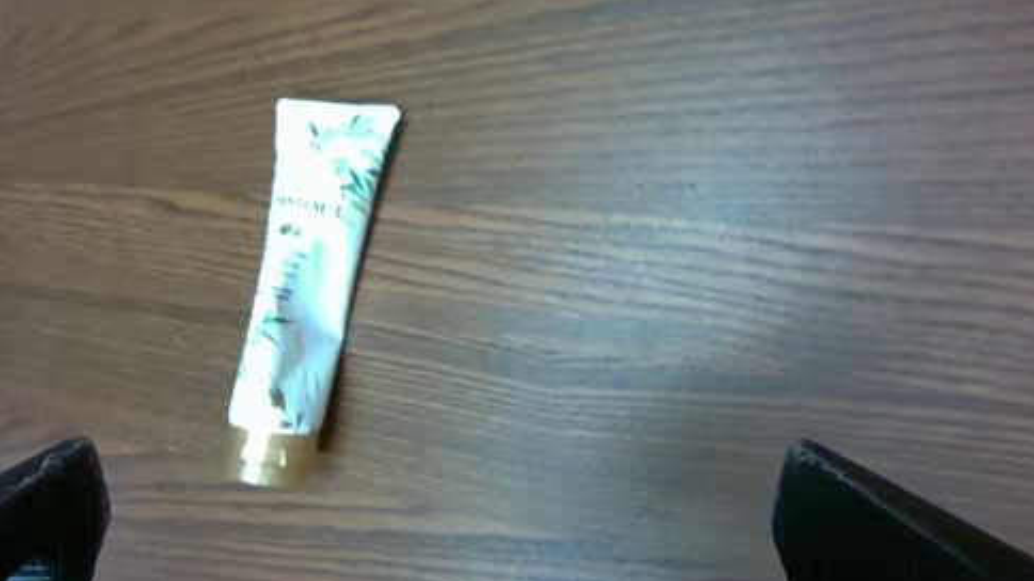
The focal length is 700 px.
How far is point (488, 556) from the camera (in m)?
0.36
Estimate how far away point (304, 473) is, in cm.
35.7
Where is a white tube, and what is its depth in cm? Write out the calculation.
Location: (330, 133)
Opposite edges: (278, 486), (339, 106)
Size in pixels = √((339 - 278)² + (486 - 106)²) = 385 px
Physical size ≈ 20.8 cm
Depth = focal length × physical size / size in pixels = 700 × 20.8 / 385 = 37.8 cm
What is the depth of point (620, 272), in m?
0.35
